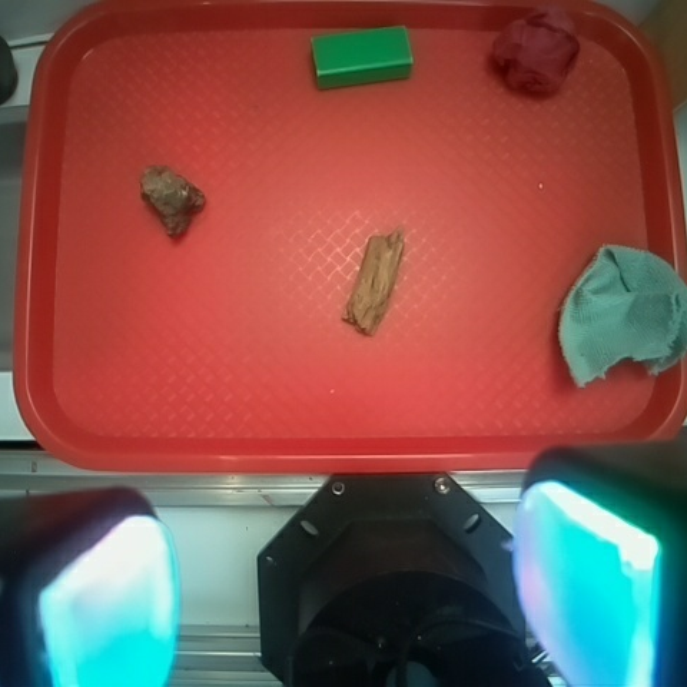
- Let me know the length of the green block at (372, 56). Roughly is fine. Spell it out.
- six centimetres
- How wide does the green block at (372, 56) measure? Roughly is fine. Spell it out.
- three centimetres
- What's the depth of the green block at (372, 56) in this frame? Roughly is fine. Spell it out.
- twenty-nine centimetres
